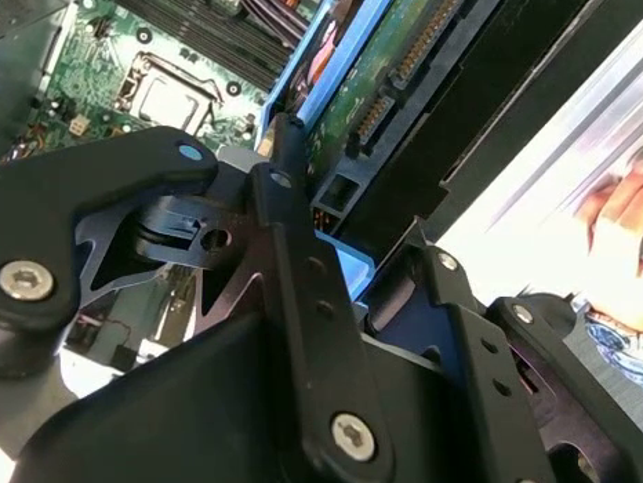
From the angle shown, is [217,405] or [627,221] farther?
[627,221]

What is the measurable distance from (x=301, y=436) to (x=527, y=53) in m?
0.10

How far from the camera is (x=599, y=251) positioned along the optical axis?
457 mm

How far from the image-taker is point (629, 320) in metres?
0.49

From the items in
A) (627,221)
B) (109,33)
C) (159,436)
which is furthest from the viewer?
(627,221)

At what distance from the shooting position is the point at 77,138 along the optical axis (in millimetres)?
426

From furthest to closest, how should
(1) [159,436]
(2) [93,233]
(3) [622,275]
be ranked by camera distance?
(3) [622,275]
(2) [93,233]
(1) [159,436]

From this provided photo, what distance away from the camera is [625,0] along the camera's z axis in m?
0.22

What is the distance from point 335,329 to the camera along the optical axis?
0.08 m

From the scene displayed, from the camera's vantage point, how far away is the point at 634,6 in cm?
22.5

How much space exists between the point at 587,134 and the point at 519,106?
9.05 inches

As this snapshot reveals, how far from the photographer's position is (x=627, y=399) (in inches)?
73.81

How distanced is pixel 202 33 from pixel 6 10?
0.12 meters

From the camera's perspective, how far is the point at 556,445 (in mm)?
108

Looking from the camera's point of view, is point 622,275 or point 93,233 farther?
point 622,275

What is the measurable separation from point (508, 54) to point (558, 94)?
14.0 centimetres

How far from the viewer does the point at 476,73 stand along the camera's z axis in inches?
4.93

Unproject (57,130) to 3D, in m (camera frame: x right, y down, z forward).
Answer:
(-0.213, -0.089, 0.423)

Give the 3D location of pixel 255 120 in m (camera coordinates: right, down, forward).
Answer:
(-0.051, -0.093, 0.414)

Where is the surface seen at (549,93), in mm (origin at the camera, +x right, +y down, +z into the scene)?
(102, -66, 245)

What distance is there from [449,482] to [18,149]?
1.493 feet

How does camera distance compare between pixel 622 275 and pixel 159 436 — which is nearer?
pixel 159 436

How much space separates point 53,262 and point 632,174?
460 millimetres
